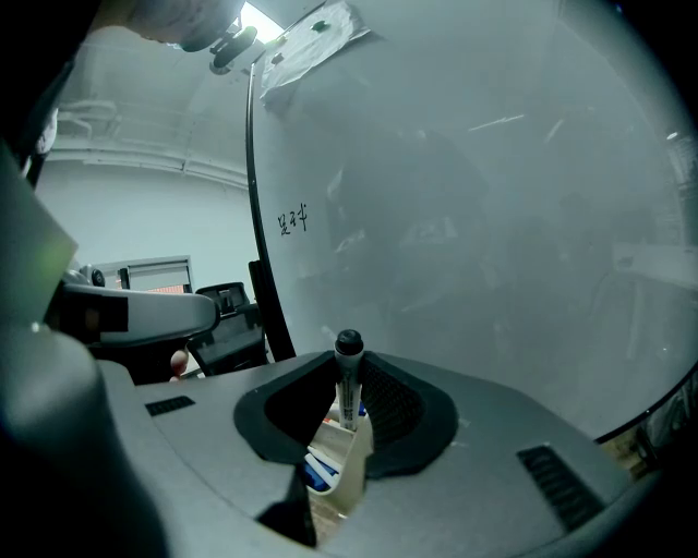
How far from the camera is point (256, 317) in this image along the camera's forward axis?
95.8 cm

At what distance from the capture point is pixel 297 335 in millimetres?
196

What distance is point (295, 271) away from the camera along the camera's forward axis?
0.594 ft

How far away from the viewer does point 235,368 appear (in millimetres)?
785

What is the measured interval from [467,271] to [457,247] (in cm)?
1.8

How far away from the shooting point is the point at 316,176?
5.82 inches

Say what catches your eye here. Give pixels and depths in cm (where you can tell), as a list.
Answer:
- marker (347,352): 9.3 cm
- whiteboard (491,219): 8.5 cm
- pen box (335,468)

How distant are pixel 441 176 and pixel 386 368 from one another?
0.129 metres

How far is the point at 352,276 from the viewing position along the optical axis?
5.66 inches

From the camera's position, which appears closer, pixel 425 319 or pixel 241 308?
pixel 425 319

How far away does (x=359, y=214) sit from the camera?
0.433 feet

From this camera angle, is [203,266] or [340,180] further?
[203,266]

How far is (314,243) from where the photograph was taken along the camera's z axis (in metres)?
0.160

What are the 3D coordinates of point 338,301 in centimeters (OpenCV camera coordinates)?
(-1.0, 2.6, 15.5)

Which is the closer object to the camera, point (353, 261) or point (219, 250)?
point (353, 261)

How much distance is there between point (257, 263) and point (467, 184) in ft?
0.794

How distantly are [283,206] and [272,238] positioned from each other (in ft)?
0.140

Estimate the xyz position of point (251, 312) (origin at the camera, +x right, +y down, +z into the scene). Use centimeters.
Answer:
(-60.2, 23.3, 91.7)
